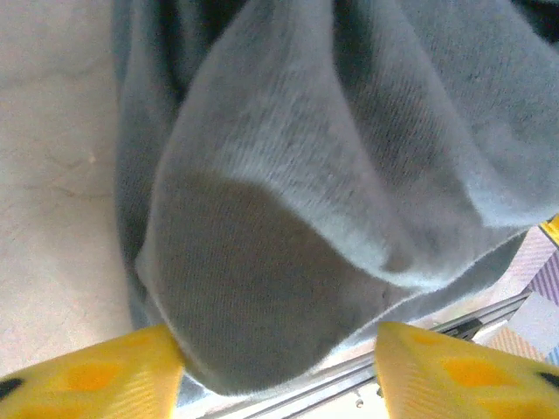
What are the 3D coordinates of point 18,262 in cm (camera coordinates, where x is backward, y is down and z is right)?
(-9.7, 1.5, -7.3)

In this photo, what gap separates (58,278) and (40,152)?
0.043 meters

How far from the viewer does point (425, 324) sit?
354 mm

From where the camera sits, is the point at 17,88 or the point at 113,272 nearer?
the point at 17,88

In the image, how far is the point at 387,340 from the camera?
0.276ft

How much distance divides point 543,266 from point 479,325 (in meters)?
0.224

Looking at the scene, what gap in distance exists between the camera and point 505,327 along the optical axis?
0.636 meters

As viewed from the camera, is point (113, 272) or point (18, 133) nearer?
point (18, 133)

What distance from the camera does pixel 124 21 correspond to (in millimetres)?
78

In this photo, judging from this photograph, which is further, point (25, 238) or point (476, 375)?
point (25, 238)

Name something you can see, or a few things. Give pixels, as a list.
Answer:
- t-shirt (288, 175)

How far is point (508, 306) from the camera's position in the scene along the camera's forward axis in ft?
1.825

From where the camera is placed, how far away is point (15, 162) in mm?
84

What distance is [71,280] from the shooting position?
0.110 metres

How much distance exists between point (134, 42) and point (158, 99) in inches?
0.54

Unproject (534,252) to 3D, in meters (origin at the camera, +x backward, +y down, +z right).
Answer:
(-0.454, 0.056, 0.349)

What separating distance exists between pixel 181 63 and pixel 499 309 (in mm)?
610

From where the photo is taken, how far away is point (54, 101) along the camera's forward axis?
0.082m
